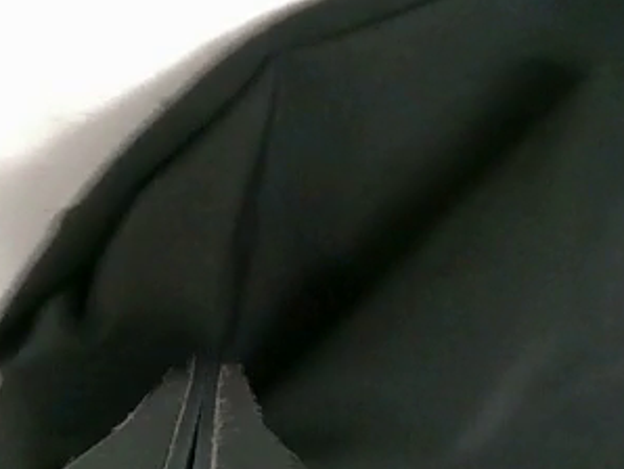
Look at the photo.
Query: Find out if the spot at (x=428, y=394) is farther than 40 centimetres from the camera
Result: no
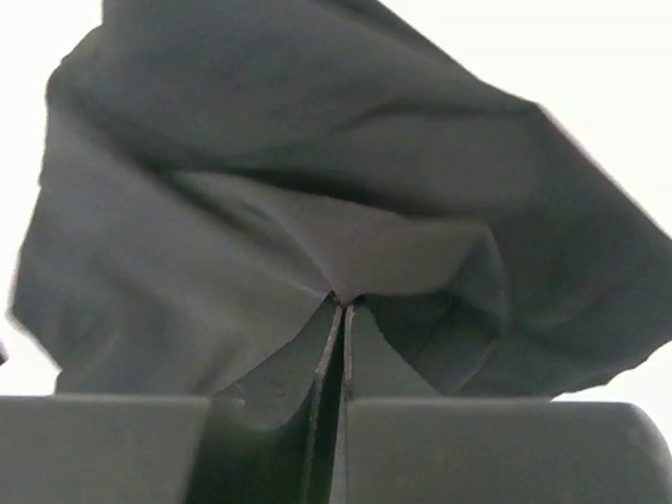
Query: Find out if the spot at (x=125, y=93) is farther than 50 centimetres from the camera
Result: no
